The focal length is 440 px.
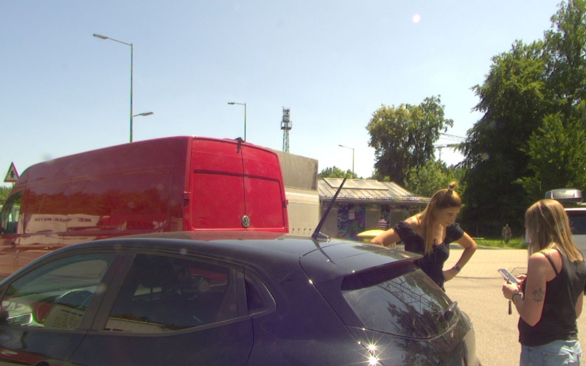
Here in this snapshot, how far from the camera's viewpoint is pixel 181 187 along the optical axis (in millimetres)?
5022

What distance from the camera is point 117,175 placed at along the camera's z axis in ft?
19.3

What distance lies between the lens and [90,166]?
639 centimetres

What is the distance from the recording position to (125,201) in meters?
5.64

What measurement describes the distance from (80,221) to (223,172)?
239 cm

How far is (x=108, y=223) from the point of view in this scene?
5.82 m

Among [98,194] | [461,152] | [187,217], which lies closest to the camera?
[187,217]

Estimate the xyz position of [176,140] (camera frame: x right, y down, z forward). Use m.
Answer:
(-1.33, -0.46, 5.24)

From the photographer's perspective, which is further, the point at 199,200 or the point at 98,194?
the point at 98,194

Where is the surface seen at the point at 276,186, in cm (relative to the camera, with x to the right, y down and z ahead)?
(-22, 5, 613)

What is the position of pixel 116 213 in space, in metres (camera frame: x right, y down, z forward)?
(-2.23, 0.39, 5.74)

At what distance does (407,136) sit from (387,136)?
5.45 meters

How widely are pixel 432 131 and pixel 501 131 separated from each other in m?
14.2

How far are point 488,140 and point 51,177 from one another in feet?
158

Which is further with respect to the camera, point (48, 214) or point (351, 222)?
point (351, 222)

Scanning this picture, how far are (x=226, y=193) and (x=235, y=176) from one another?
26 centimetres

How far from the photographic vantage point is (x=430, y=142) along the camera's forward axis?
66.4 meters

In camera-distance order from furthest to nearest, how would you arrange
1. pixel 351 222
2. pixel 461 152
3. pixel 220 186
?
pixel 461 152, pixel 351 222, pixel 220 186

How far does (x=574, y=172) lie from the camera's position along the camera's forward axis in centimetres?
2980

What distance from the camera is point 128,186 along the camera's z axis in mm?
5669

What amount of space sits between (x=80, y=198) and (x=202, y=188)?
2281mm

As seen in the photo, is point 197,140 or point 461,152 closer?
point 197,140

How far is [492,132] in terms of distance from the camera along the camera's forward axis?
54.4 meters
